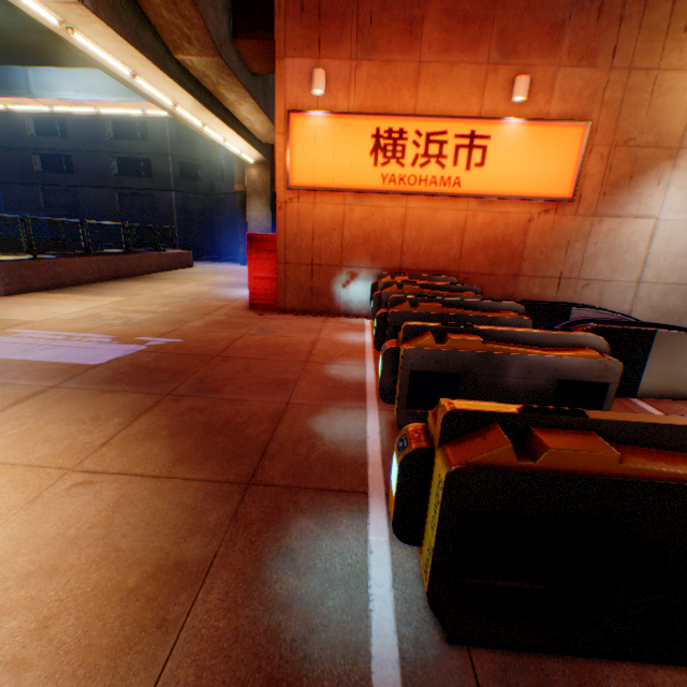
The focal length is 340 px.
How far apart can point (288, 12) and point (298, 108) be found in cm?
184

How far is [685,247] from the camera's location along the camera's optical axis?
8367mm

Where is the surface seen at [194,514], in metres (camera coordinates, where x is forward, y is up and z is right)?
(2.51, -1.25, -1.09)

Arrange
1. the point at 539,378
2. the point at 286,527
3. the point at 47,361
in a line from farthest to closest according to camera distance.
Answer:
the point at 47,361
the point at 539,378
the point at 286,527

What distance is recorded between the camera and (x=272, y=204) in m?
21.5

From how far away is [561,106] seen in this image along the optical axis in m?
7.69

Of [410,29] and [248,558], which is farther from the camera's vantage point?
[410,29]

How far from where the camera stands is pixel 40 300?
9406mm

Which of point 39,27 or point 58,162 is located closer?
point 39,27

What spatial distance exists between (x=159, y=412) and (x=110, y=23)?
913 cm

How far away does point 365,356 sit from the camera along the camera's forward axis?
6.12 metres

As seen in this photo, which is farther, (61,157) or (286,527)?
(61,157)

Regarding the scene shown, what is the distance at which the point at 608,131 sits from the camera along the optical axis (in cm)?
778

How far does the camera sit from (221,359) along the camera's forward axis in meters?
5.66

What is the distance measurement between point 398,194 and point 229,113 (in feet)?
33.8

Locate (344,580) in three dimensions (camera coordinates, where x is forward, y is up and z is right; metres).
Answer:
(2.08, -1.43, 0.00)

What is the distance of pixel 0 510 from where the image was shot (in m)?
2.46

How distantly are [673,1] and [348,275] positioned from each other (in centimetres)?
870

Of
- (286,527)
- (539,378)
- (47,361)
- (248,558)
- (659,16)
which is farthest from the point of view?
(659,16)

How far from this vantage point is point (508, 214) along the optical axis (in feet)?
27.5

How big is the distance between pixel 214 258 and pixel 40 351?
93.9ft

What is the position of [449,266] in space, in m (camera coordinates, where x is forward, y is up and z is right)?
(8.80, 1.97, 2.71)

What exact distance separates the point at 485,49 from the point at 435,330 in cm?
785
